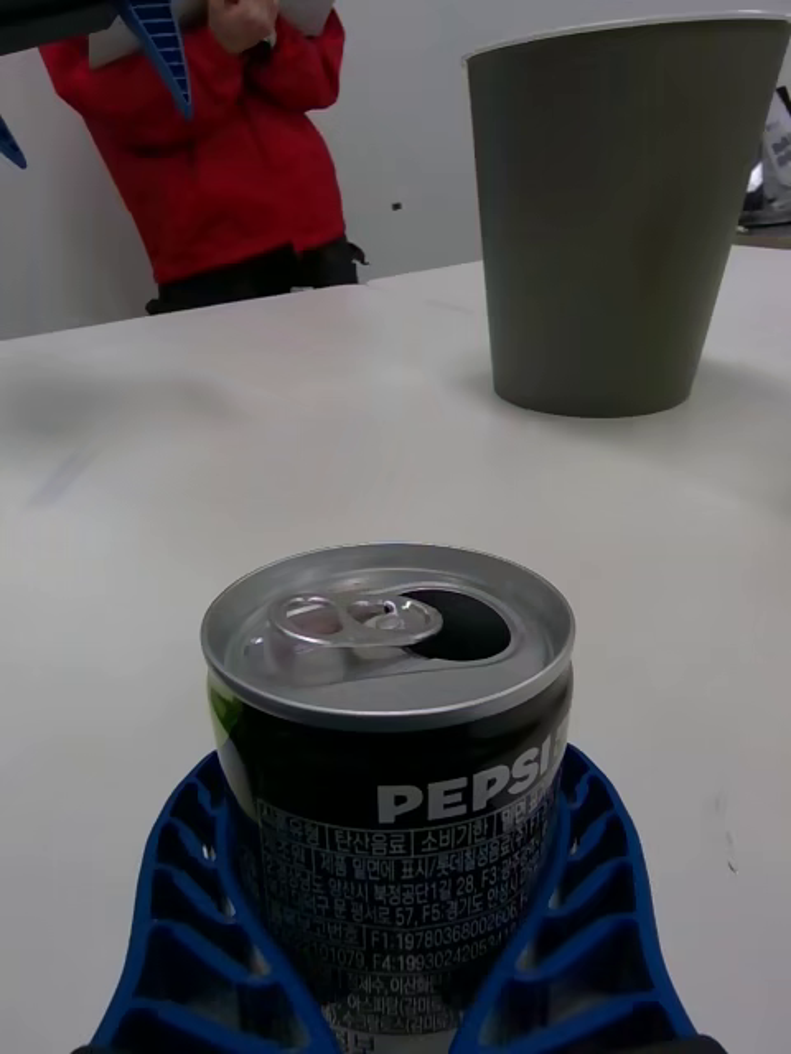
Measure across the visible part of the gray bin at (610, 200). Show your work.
Physical size ≈ 16.4 cm
Opposite edges: (483, 231), (739, 211)
Size in the image = √((739 − 483)² + (231 − 211)²) = 257 px
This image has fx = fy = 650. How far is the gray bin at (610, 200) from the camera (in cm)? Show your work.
Depth = focal length × physical size / size in the image = 650 × 16.4 / 257 = 41.5 cm
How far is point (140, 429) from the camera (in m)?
0.495
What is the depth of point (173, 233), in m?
1.029
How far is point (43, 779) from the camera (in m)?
0.205
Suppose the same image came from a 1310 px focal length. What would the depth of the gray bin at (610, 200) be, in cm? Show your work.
Depth = focal length × physical size / size in the image = 1310 × 16.4 / 257 = 83.6 cm
